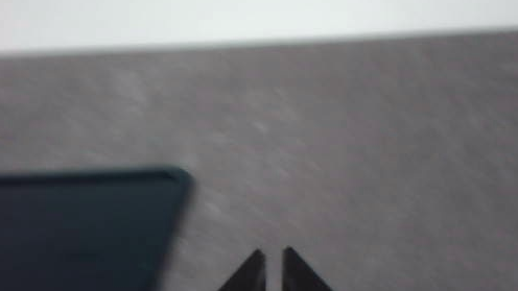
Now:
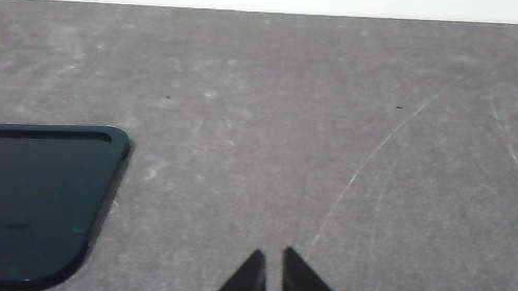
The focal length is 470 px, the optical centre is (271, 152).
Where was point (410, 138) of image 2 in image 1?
[463, 155]
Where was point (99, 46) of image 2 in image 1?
[158, 88]
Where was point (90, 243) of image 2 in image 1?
[159, 277]
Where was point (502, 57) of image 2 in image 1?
out of view
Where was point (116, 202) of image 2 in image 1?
[182, 239]
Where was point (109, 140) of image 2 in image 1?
[170, 178]
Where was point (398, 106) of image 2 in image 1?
[450, 123]
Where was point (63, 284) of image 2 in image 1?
out of view
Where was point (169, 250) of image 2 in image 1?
hidden
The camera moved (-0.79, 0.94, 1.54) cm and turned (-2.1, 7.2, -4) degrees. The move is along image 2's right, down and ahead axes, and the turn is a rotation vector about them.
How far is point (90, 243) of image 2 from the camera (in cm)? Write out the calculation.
Same point in image 1: (159, 277)
Lens distortion: small
Corrected for the turn = (159, 277) rotated by (2.1, -7.2, 4) degrees = (87, 253)
Disparity in y = 253 - 243 = 10 px
Pixels from centre = 253 - 152 = 101 px
Depth = (focal length * move down - pixels from centre * move ahead) / disparity = (470 * 0.94 - 101 * 1.54) / 10 = (441.8 - 155.54) / 10 = 286.26 / 10 = 28.6 cm
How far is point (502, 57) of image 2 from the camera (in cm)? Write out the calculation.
Same point in image 1: out of view, so can't triangulate
Depth ≈ 59.9 cm
